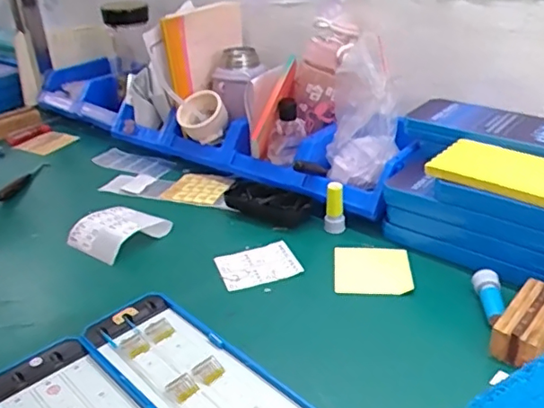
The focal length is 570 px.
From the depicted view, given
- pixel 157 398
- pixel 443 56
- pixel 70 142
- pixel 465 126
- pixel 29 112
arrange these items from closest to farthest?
pixel 157 398 < pixel 465 126 < pixel 443 56 < pixel 70 142 < pixel 29 112

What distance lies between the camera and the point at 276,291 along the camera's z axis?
1.944 ft

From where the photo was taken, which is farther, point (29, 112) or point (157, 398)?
point (29, 112)

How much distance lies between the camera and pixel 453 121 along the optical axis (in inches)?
26.19

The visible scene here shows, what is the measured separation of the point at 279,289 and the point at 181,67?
394mm

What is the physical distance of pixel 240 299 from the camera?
0.59 m

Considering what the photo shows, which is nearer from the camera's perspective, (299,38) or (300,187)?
(300,187)

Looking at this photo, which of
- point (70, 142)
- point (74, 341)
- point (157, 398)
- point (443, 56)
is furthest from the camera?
point (70, 142)

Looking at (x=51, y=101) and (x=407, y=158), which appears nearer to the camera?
(x=407, y=158)

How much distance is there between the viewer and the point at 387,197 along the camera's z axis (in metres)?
0.65

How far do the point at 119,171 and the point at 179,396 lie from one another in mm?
499

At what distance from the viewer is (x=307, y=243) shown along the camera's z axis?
670 millimetres

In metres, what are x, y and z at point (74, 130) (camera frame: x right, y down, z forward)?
(-0.364, -0.135, 1.054)

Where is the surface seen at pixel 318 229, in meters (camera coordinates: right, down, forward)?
(0.055, 0.031, 0.686)

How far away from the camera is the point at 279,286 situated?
1.971 ft

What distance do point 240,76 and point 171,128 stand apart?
0.421 feet

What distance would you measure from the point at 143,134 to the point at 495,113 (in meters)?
0.52

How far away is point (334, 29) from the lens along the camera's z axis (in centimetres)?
76.5

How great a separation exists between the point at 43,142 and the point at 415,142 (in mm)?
658

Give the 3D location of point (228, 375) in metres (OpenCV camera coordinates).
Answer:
(-0.036, 0.143, 0.480)

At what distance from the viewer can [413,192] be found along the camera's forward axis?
628 mm

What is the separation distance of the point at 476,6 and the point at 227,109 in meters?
0.35

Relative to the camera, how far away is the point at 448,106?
713 millimetres
